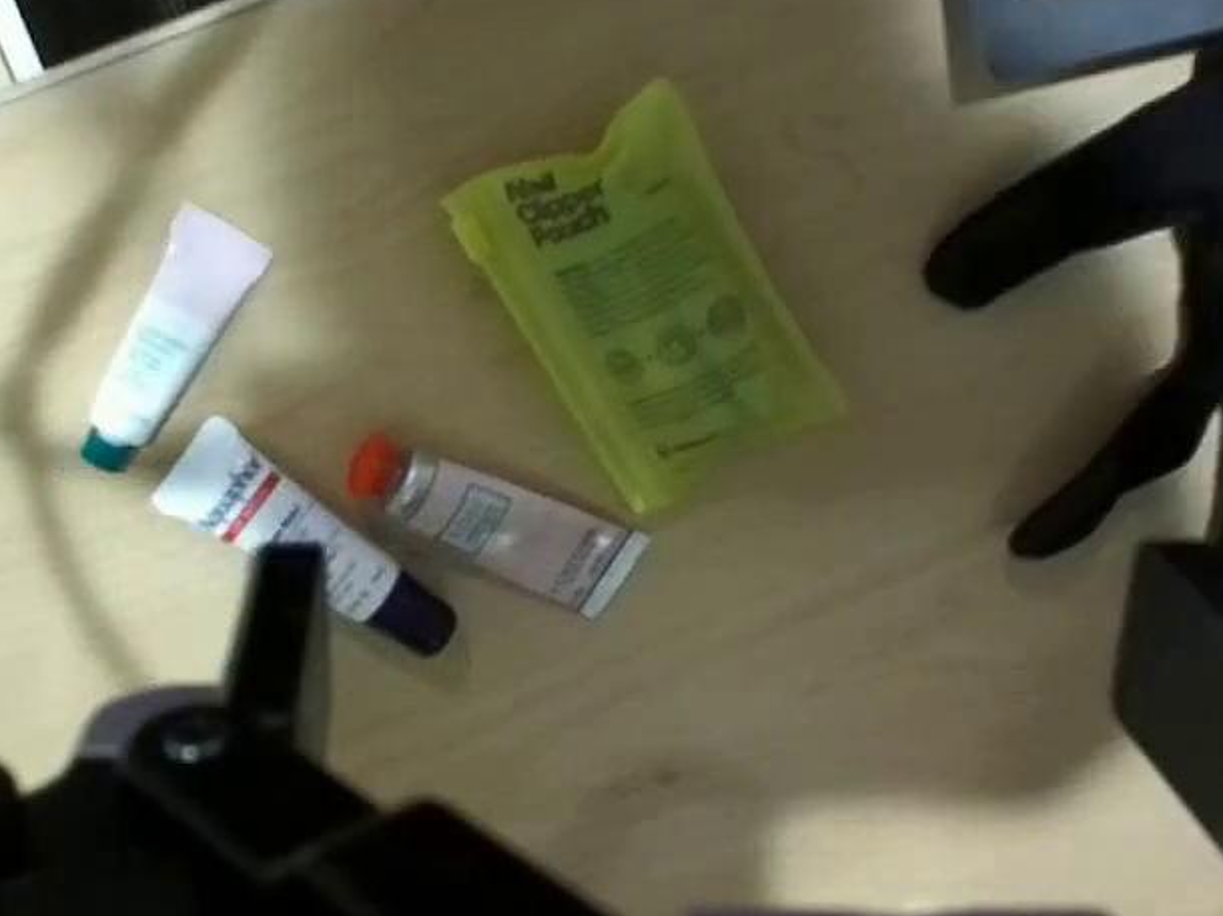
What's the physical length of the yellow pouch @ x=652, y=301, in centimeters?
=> Around 9.2 centimeters, longest side.
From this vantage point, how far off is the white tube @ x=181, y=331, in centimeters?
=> The camera is 36.0 centimeters from the white tube @ x=181, y=331.
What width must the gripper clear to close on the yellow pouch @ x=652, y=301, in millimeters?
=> My estimate is 58 millimeters.
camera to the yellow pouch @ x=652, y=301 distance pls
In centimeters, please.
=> Roughly 35.8 centimeters.
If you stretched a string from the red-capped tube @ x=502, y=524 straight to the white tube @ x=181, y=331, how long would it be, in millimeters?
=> Roughly 94 millimeters in a straight line.
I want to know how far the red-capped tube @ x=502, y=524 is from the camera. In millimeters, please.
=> It's about 377 millimeters away.
